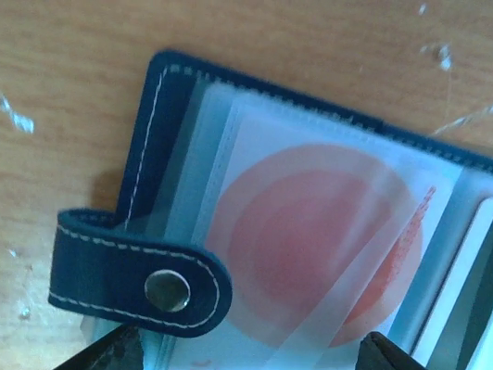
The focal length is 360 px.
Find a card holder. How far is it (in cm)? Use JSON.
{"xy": [309, 197], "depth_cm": 8.4}
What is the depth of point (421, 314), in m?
0.100
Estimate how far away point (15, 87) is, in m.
0.083
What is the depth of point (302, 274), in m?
0.088
